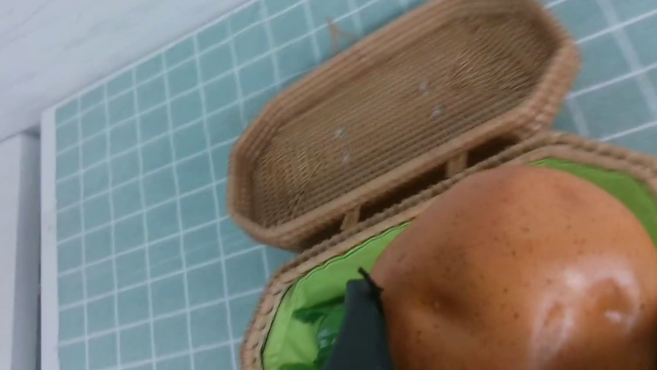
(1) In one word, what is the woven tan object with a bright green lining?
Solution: Basket
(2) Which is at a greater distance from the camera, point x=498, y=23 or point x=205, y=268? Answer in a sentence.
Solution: It would be point x=205, y=268.
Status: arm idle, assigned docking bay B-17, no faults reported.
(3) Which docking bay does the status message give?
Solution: Bay B-17
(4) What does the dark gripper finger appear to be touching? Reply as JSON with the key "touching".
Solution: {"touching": "rounded orange-brown object"}
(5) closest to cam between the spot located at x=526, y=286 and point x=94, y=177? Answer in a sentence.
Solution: That's the spot located at x=526, y=286.
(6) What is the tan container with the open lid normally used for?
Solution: It is normally used for storing or carrying things.
